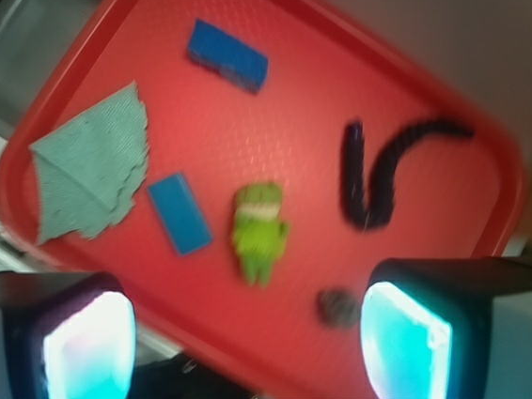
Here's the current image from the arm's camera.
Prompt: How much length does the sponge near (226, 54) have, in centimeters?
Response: 7.8 cm

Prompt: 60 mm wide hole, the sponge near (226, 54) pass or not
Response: yes

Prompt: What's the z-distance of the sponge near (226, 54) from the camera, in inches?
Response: 11.0 in

